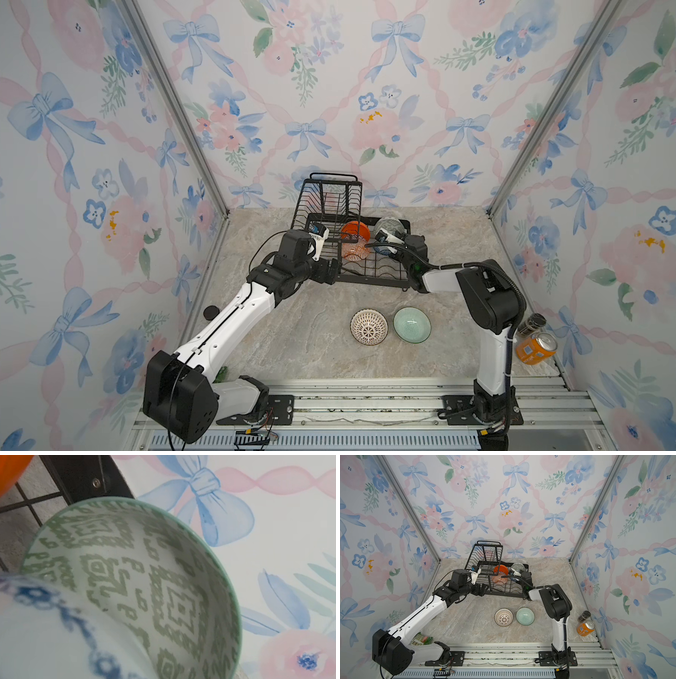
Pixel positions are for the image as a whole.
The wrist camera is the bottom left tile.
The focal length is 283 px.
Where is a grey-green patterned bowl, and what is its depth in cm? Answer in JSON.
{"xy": [159, 590], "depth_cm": 17.5}
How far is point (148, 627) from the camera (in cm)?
18.5
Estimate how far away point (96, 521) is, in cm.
14.3
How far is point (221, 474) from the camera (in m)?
0.302
